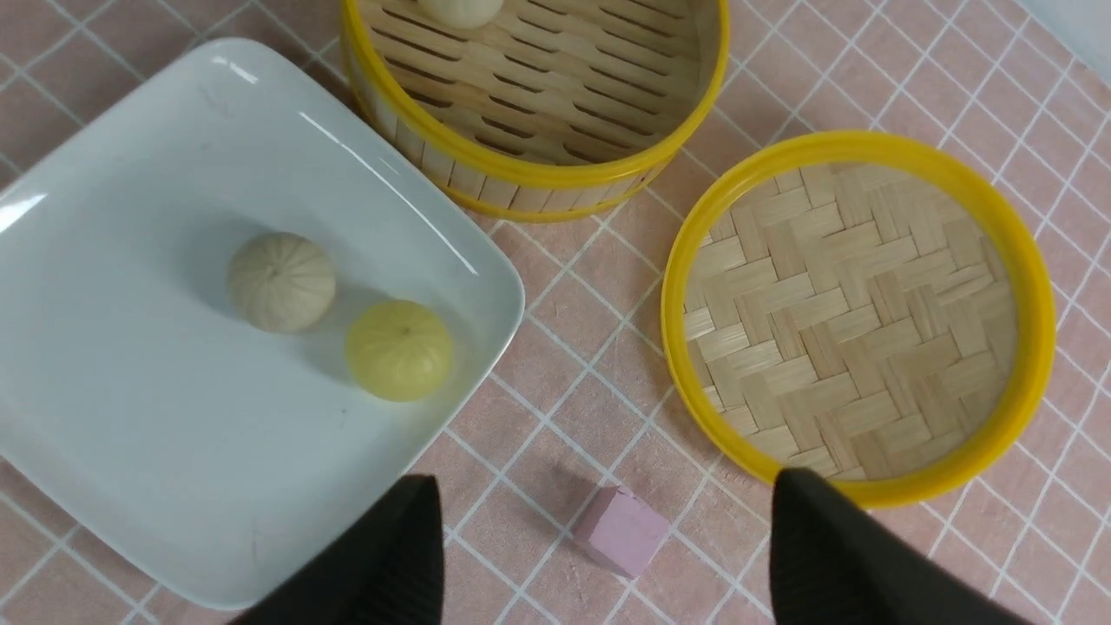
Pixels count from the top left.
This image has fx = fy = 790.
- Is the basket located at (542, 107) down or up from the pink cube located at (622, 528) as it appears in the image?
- up
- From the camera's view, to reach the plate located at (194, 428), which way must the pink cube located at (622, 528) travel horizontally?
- left
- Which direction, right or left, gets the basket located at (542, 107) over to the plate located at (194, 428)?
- left
